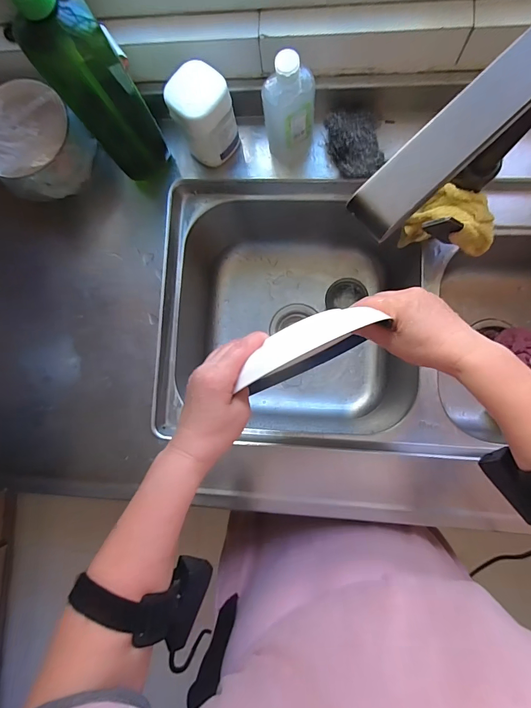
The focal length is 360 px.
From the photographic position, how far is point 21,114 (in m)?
0.488

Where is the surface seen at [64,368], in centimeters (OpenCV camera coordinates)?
(-29.7, 2.1, 53.5)

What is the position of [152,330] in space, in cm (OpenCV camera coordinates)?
(-16.5, -3.4, 53.1)

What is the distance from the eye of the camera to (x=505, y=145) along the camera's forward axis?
1.171 ft

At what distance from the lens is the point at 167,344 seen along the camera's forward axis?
0.543m

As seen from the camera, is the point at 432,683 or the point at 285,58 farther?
the point at 285,58

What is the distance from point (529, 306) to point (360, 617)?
61.6 cm

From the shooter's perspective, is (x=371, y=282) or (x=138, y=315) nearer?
(x=138, y=315)

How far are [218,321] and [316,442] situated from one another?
318 mm

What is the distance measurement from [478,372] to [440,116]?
21.9cm

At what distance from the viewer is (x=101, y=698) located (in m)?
0.240

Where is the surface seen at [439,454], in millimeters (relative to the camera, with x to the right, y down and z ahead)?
(238, 138, 497)

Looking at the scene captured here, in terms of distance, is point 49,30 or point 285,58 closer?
point 49,30

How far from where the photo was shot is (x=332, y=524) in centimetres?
52.3

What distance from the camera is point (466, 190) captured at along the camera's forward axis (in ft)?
1.363

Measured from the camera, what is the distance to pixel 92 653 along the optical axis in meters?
0.257

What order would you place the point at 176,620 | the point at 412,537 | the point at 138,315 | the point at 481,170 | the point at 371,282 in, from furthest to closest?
the point at 371,282, the point at 138,315, the point at 412,537, the point at 481,170, the point at 176,620

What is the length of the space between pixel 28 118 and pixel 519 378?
0.665 m

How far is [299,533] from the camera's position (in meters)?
0.514

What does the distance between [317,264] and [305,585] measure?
0.530 metres

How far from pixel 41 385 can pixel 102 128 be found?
0.363m

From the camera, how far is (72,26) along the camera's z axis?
351 mm

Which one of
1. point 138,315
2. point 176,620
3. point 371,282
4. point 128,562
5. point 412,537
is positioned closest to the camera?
point 128,562
